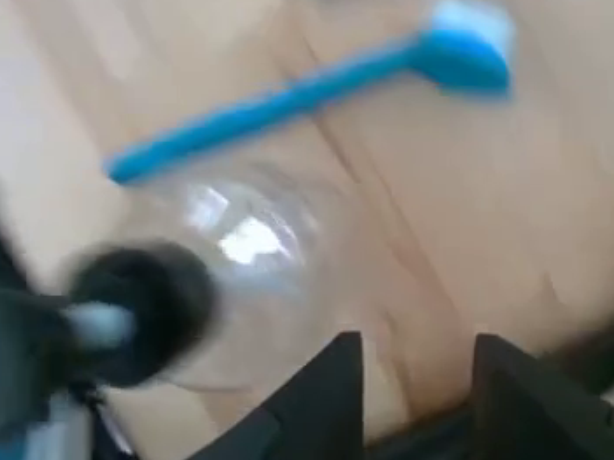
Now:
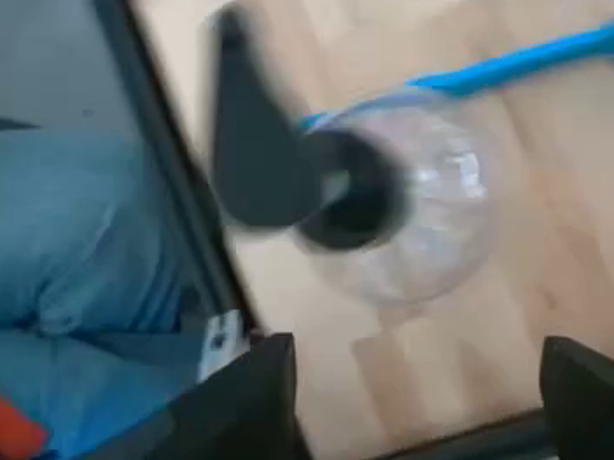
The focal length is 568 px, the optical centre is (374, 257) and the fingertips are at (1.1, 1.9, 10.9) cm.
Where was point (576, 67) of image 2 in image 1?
[382, 84]
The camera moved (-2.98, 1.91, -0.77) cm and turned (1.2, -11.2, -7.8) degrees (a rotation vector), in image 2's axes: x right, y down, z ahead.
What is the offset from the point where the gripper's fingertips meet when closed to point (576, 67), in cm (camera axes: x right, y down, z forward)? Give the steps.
Same point in image 1: (382, 84)
Lens distortion: small
Corrected for the turn = (382, 84) rotated by (-1.2, 11.2, 7.8) degrees = (517, 103)
Parallax in x = 517 - 576 = -59 px
Pixels from centre = 517 - 374 = 143 px
Depth = (focal length * move right - pixels from centre * move ahead) / parallax = (568 * (-2.98) - 143 * (-0.77)) / (-59) = (-1692.64 - (-110.11)) / (-59) = -1582.53 / (-59) = 26.8 cm
Right of the camera ~ 9.6 cm
Down from the camera ~ -9.1 cm
Offset = (right, down, depth) - fingertips = (9.6, -9.1, 26.8) - (1.1, 1.9, 10.9) = (8.5, -11.0, 15.9) cm
Is that point where the fingertips would close? no
